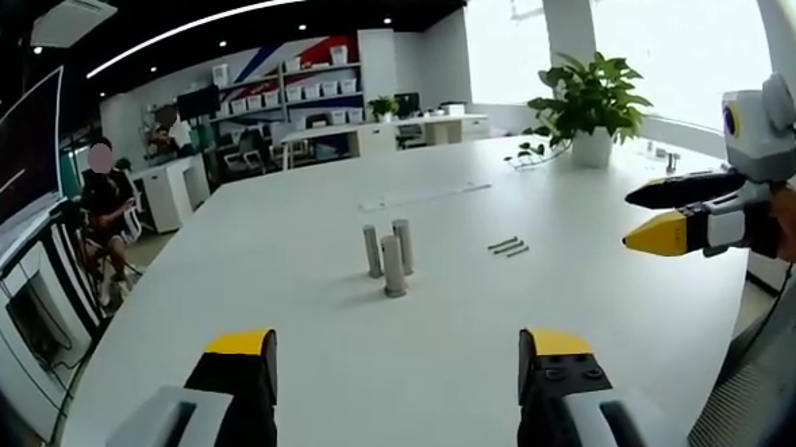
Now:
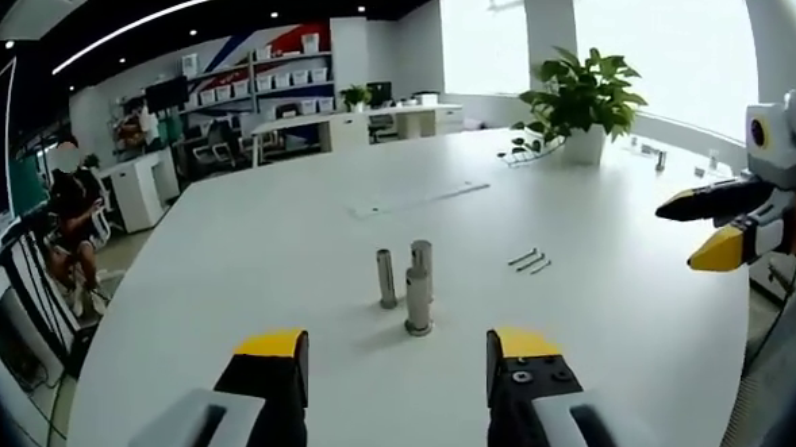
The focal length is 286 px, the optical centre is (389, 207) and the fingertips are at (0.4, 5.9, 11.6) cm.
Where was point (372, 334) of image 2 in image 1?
[354, 296]
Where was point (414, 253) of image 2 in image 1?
[394, 229]
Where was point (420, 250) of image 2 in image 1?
[400, 227]
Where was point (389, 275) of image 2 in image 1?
[375, 250]
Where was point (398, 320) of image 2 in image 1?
[378, 286]
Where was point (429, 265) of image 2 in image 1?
[407, 240]
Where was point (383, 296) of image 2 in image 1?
[371, 268]
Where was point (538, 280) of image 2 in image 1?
[515, 262]
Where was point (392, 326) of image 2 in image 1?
[373, 290]
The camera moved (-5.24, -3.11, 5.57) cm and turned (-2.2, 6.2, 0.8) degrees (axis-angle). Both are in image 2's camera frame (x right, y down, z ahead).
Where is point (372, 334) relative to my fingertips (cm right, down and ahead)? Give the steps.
Same point in image 1: (354, 296)
Lens distortion: too large to triangulate
Depth by eye ≈ 24.7 cm
Right of the camera ≈ -1.6 cm
Down from the camera ≈ 11.8 cm
Offset = (right, down, depth) − fingertips = (-1.6, 11.8, 24.7) − (0.4, 5.9, 11.6) = (-2.0, 5.9, 13.1) cm
Would closing now pinch that exact spot? no
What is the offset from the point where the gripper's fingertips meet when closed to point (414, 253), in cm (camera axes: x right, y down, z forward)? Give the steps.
Same point in image 1: (394, 229)
Lens distortion: small
Corrected for the turn = (394, 229) rotated by (2.2, -6.2, -0.8) degrees = (363, 218)
Shift in x = 363 − 414 = -51 px
Pixels from centre = 363 − 389 = -26 px
Depth = (focal length × move right − pixels from centre × move ahead) ÷ shift = (286 × (-5.24) − (-26) × 5.57) ÷ (-51) = (-1498.64 − (-144.82)) ÷ (-51) = -1353.82 ÷ (-51) = 26.5 cm
Right of the camera = (x − centre x) × depth ÷ focal length = (414 − 389) × 26.5 ÷ 286 = 2.3 cm
Down from the camera = (y − centre y) × depth ÷ focal length = (253 − 207) × 26.5 ÷ 286 = 4.3 cm
Offset = (right, down, depth) − fingertips = (2.3, 4.3, 26.5) − (0.4, 5.9, 11.6) = (1.9, -1.6, 14.9) cm
Would closing now pinch that exact spot? no
